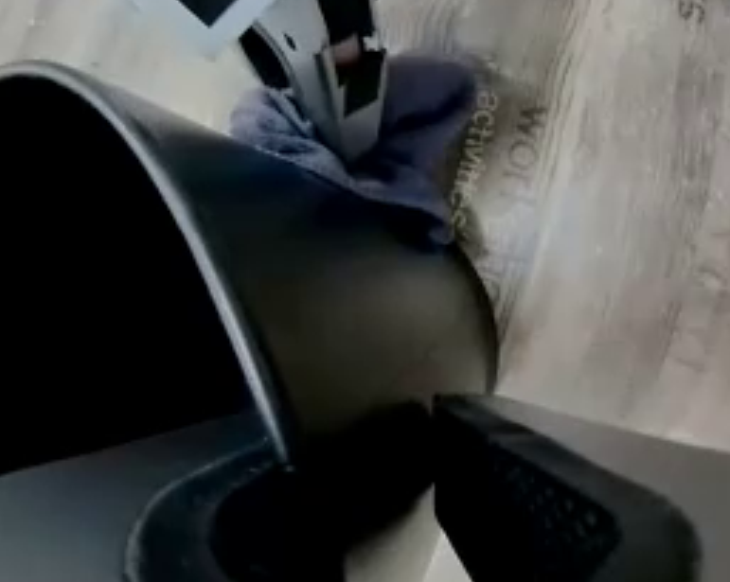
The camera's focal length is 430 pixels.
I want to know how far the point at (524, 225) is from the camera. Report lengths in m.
0.28
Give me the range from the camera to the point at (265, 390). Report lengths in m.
0.07
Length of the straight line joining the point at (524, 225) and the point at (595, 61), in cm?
13
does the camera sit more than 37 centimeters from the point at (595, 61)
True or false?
False
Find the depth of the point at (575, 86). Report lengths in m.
0.26
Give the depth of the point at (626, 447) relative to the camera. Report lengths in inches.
3
